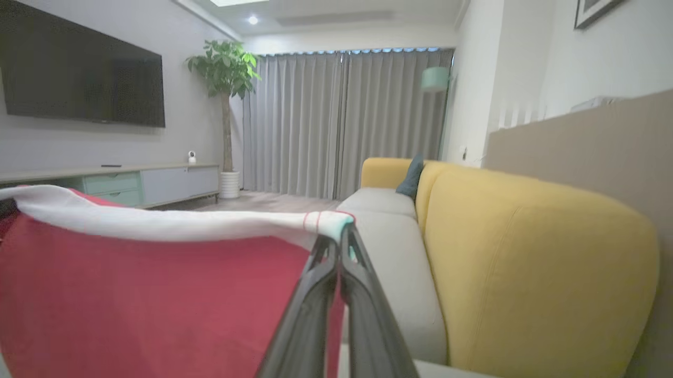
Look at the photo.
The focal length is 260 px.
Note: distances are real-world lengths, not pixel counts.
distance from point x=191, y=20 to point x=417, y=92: 2.9 metres
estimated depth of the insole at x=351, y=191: Not in the image
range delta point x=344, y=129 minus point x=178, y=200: 1.2 metres
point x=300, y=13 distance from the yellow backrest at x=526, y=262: 3.8 metres
